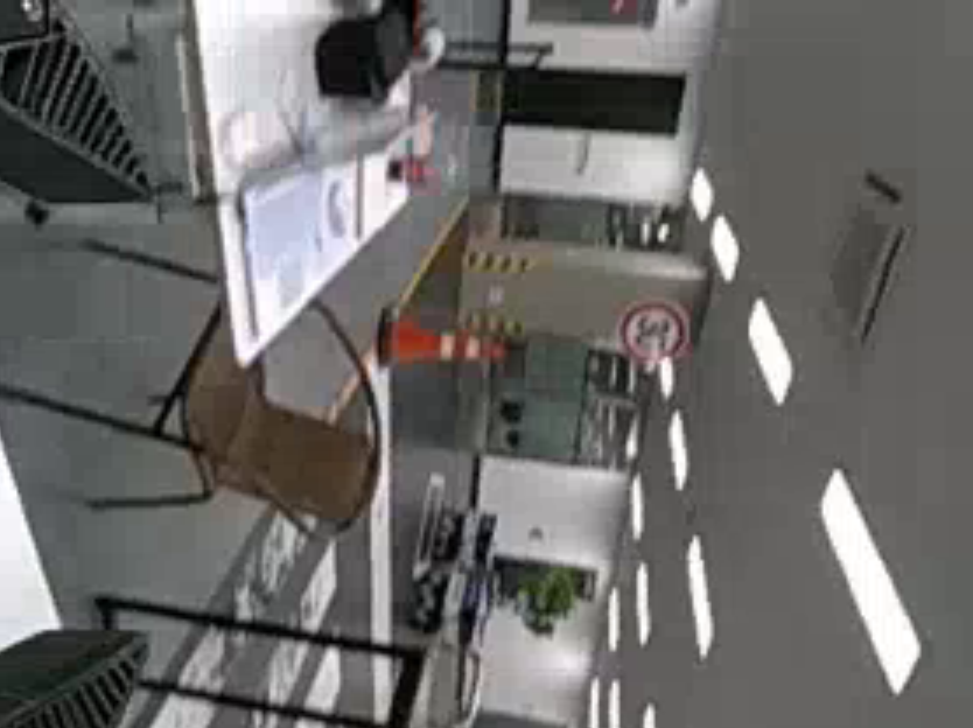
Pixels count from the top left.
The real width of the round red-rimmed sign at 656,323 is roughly 42.3 centimetres.
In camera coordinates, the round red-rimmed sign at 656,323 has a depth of 484.1 centimetres.
